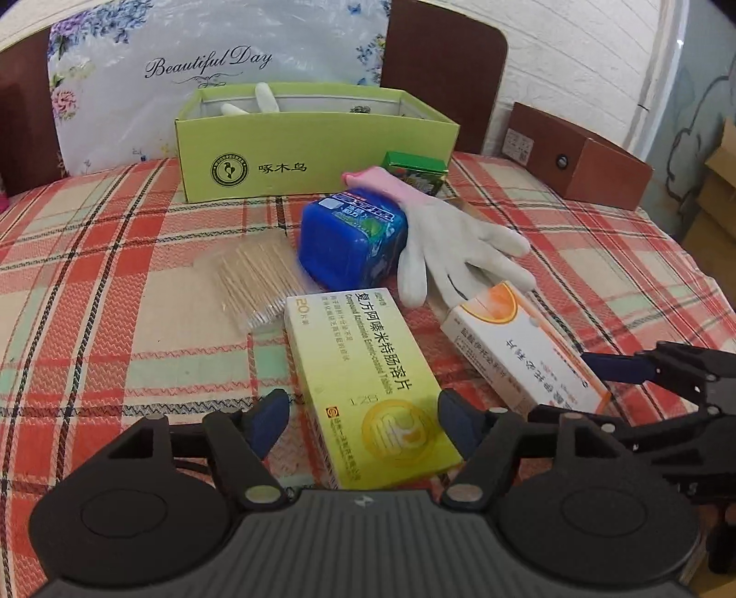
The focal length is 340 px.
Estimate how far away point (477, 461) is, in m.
0.073
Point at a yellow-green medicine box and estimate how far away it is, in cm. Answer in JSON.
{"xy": [368, 382], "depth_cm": 16.6}
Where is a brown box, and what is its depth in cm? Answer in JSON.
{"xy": [580, 157], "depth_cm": 39.0}
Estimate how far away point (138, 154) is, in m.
0.374
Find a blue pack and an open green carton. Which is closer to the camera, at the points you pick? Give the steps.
Blue pack: pixel (352, 239), depth ≈ 20.0 cm
Open green carton: pixel (313, 147), depth ≈ 29.0 cm
Comparison: 20.0 < 29.0
Closer to the camera: blue pack
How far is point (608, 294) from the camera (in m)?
0.300
